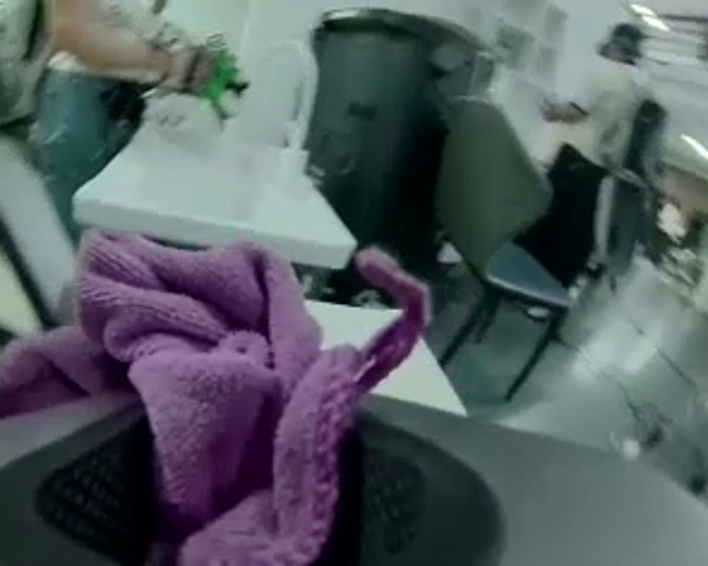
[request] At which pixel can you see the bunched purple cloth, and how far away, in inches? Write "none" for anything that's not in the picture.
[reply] (224,389), 3.4 in
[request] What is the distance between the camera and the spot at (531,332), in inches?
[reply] Around 71.6 in.
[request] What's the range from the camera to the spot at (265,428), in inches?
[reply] Around 3.8 in.
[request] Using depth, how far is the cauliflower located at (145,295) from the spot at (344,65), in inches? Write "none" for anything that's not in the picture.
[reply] none
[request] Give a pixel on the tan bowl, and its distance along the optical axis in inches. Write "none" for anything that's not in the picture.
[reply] none
